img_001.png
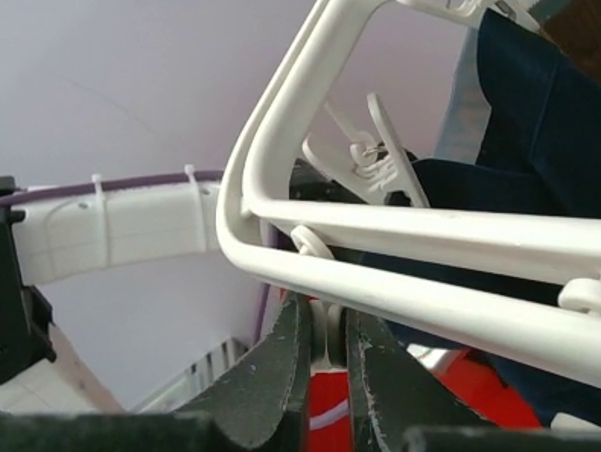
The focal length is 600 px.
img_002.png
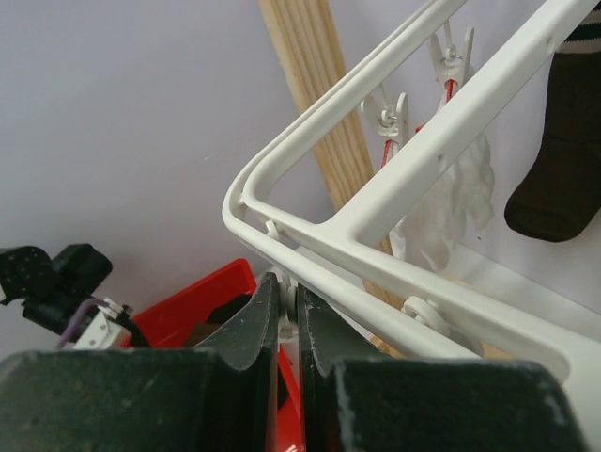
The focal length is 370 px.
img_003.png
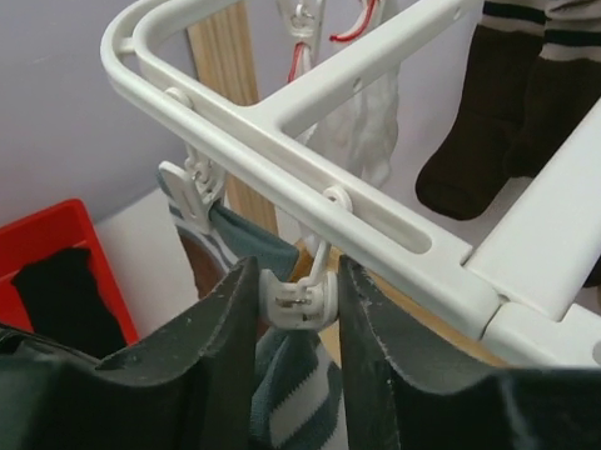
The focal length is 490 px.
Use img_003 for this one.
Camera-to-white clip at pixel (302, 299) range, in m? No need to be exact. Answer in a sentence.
It's 0.14 m away.
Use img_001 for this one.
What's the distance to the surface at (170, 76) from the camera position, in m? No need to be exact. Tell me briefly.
Around 0.68 m.
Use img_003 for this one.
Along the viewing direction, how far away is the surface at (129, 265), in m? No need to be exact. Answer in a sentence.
It's roughly 0.74 m from the lens.
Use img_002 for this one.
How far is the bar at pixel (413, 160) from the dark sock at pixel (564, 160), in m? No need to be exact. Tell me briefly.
About 0.31 m, straight-line.
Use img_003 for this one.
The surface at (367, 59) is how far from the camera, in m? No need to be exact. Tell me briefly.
0.18 m, roughly.
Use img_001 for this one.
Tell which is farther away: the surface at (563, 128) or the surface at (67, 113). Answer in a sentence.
It's the surface at (67, 113).
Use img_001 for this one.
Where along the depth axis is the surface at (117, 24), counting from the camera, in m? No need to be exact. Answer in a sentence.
I'd say 0.64 m.
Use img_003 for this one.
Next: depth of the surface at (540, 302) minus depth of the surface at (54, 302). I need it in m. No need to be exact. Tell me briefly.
Something like -0.57 m.
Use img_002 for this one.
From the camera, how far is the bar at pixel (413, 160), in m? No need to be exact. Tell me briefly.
About 0.15 m.
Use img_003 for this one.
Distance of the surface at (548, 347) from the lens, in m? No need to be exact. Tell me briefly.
0.10 m from the camera.
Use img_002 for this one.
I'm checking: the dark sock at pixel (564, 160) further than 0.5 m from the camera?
no
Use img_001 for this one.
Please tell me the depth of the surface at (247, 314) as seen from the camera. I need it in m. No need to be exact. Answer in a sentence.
Its depth is about 0.89 m.
